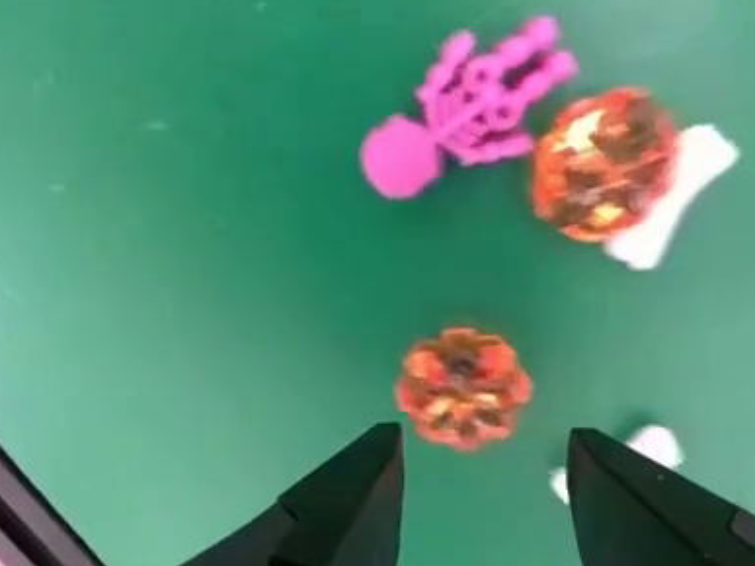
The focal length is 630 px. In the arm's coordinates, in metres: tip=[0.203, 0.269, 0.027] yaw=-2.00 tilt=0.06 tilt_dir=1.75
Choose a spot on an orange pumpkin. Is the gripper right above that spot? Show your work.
Orange pumpkin: at (463, 387)
Spot straight below the gripper: (493, 446)
Gap right in the picture ≈ -0.005 m
Gap up in the picture ≈ 0.011 m
Picture right, in the arm's axes = (cos(yaw), sin(yaw)) = (cos(-2.00), sin(-2.00)) = (-0.416, -0.909)
Picture up, in the arm's axes = (-sin(yaw), cos(yaw)) = (0.909, -0.416)
Move = gap right × picture right + gap up × picture up = -0.005 × (-0.416, -0.909) + 0.011 × (0.909, -0.416) = (0.012, 0.000) m
New position = tip + move = (0.203, 0.269) + (0.012, 0.000) = (0.215, 0.269) m
Distance to move = √(0.012² + 0.000²) = 0.012 m
Lined up (within 0.02 m)? 0.012 < 0.02, so yes
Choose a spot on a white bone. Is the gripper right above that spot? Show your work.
White bone: at (681, 182)
Spot straight below the gripper: (493, 446)
Gap right in the picture ≈ 0.028 m
Gap up in the picture ≈ 0.045 m
Picture right, in the arm's axes = (cos(yaw), sin(yaw)) = (cos(-2.00), sin(-2.00)) = (-0.416, -0.909)
Picture up, in the arm's axes = (-sin(yaw), cos(yaw)) = (0.909, -0.416)
Move = gap right × picture right + gap up × picture up = 0.028 × (-0.416, -0.909) + 0.045 × (0.909, -0.416) = (0.029, -0.044) m
New position = tip + move = (0.203, 0.269) + (0.029, -0.044) = (0.232, 0.225) m
Distance to move = √(0.029² + (-0.044)²) = 0.053 m
Lined up (within 0.02 m)? 0.053 ≥ 0.02, so no
